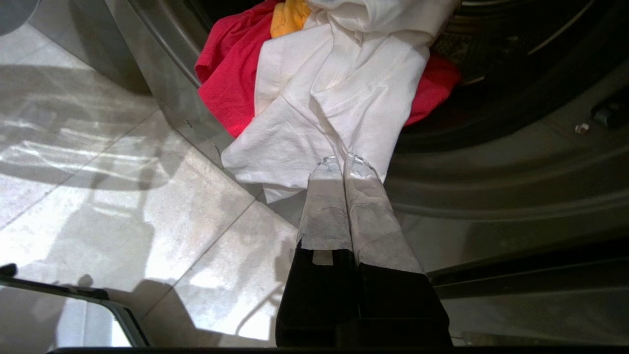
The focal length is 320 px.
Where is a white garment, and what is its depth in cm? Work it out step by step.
Location: (341, 68)
Edge pixels: (259, 58), (406, 119)
Apparent size = √((406 − 259)² + (119 − 58)²) = 159 px
Real size ≈ 17.6 cm
Depth = focal length × real size / apparent size = 320 × 17.6 / 159 = 35.4 cm
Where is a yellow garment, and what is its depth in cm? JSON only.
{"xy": [289, 18], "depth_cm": 39.1}
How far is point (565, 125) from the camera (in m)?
0.237
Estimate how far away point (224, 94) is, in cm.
39.5
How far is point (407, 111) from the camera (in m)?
0.312
